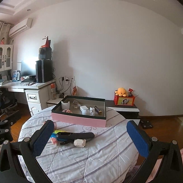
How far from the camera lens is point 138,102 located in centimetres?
152.8

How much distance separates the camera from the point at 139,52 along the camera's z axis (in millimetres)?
1284

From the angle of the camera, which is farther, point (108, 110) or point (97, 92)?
point (97, 92)

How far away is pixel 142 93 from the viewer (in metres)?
1.470

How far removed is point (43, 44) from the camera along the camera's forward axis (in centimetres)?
112.4

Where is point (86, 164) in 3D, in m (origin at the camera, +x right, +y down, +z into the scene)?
(-0.013, 0.224, 0.195)

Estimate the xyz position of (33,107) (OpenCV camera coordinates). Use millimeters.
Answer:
(-906, 244, 1119)

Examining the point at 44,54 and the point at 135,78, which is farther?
the point at 135,78

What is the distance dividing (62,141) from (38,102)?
1027 mm

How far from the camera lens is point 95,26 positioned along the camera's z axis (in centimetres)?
122.7

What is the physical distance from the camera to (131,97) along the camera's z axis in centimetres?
129.7

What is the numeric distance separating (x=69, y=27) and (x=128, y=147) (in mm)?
1813

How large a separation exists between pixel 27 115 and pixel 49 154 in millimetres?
1751

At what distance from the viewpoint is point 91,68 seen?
4.711 ft

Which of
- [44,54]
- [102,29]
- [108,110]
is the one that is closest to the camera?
[108,110]

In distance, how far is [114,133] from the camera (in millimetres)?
344

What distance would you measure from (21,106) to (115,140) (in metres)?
2.424
